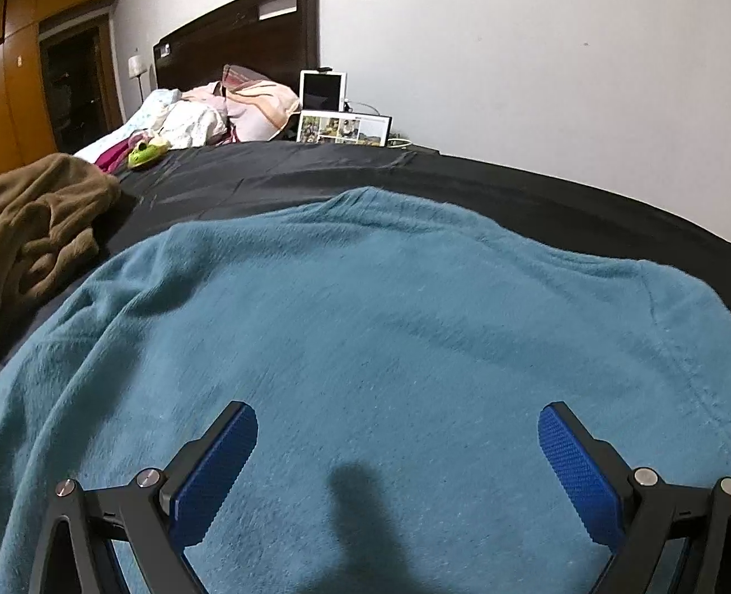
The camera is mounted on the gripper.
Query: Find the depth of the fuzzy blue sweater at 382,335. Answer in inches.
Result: 6.8
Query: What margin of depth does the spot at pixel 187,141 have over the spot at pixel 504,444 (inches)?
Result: 40.5
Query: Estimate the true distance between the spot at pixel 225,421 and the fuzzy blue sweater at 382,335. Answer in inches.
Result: 3.8
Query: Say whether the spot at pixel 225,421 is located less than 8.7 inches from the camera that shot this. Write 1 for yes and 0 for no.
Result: 1
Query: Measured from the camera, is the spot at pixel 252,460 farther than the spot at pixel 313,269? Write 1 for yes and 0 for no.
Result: 0
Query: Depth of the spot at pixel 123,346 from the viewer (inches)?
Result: 6.8
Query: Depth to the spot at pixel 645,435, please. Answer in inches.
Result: 4.2
